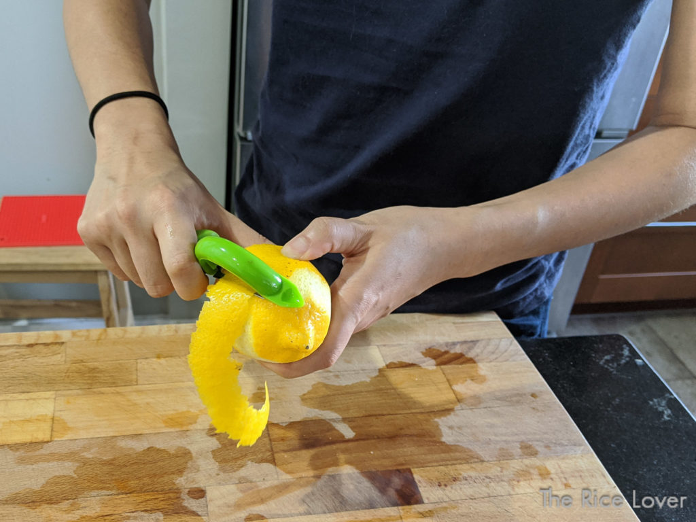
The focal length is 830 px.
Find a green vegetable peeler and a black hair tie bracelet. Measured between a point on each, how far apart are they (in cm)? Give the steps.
Green vegetable peeler: pixel (245, 268), depth ≈ 53.7 cm
Black hair tie bracelet: pixel (124, 96), depth ≈ 69.0 cm
Offset across the image ≈ 18.6 cm
Depth offset = 69.0 − 53.7 = 15.3 cm
Distance = √(offset across the image² + depth offset²) = √(18.6² + 15.3²) = 24.1 cm
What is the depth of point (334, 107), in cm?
75.8
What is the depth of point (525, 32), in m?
0.69
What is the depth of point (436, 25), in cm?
70.5
